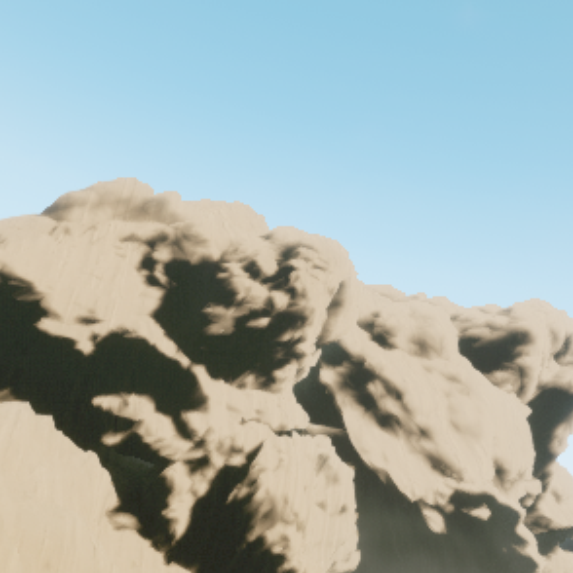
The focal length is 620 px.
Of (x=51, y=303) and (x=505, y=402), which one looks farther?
(x=505, y=402)

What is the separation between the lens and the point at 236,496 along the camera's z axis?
5245 centimetres

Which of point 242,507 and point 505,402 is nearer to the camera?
point 242,507

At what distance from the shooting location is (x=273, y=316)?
6108cm

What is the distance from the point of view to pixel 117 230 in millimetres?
66745

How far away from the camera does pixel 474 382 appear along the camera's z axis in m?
81.5

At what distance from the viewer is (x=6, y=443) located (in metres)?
40.7

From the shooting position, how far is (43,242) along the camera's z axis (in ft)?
195

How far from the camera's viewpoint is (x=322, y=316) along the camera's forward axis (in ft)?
217

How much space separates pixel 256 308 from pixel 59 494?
964 inches

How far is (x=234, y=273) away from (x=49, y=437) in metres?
23.2

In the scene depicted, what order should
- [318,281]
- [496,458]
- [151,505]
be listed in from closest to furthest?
[151,505] < [318,281] < [496,458]

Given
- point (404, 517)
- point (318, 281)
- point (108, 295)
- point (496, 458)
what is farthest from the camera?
point (496, 458)

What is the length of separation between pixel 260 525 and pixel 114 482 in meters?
12.6

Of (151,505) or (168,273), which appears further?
(168,273)

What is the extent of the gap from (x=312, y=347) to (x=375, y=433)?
632 inches

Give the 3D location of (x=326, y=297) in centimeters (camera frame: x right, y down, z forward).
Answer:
(417, 102, 6558)

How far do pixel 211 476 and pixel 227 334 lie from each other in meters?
12.8

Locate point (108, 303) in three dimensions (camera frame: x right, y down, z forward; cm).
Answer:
(-1693, 148, 5940)

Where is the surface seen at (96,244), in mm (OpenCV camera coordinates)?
(-19714, -4417, 64366)

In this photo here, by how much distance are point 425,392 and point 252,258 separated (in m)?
28.9

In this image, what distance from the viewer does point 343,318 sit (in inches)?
2754

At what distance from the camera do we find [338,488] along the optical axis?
62.9 m
